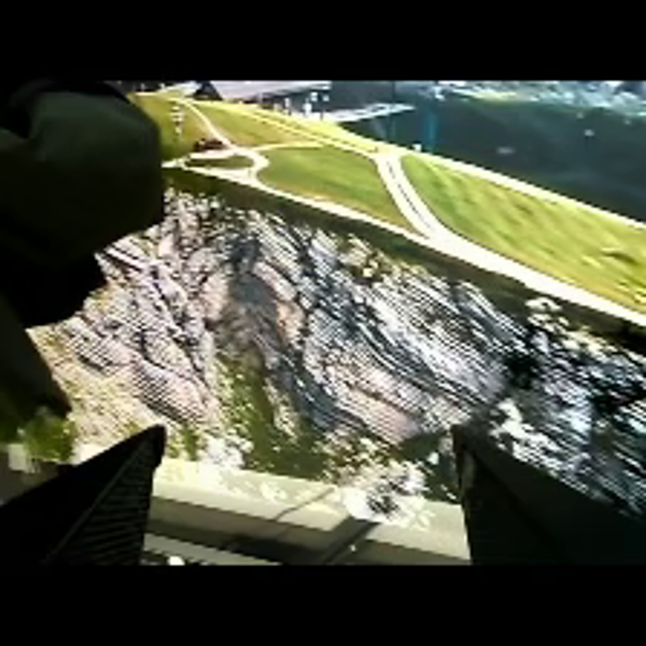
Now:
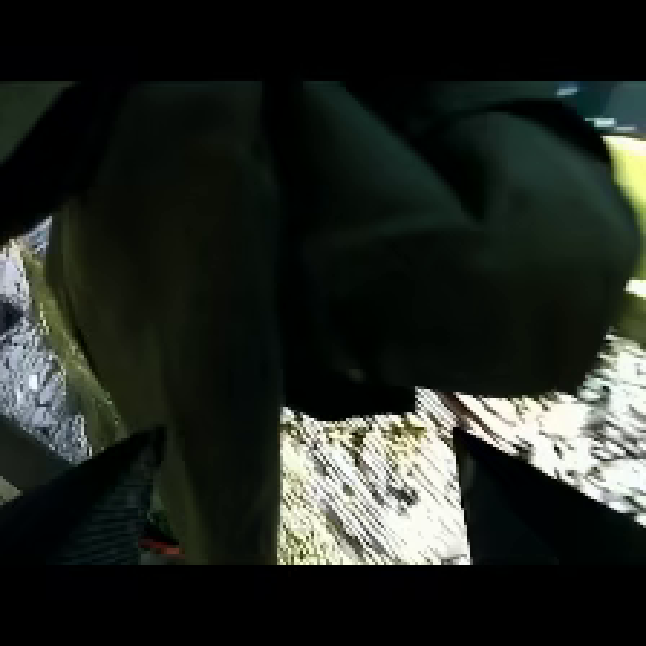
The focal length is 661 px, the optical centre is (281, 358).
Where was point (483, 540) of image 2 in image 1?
on the gripper
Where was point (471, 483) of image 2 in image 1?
on the gripper
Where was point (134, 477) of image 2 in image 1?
on the gripper
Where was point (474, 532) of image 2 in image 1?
on the gripper
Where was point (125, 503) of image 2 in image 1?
on the gripper
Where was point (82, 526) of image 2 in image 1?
on the gripper
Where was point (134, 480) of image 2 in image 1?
on the gripper
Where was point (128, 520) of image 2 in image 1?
on the gripper
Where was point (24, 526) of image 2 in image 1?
on the gripper
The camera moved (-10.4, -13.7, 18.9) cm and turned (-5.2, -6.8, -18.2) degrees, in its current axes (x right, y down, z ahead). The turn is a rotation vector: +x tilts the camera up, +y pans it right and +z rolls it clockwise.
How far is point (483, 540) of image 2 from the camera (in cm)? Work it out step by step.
Same point in image 1: it moves with the camera, so can't triangulate
Depth ≈ 14.5 cm
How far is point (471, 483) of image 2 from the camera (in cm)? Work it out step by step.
Same point in image 1: it moves with the camera, so can't triangulate
Depth ≈ 14.9 cm
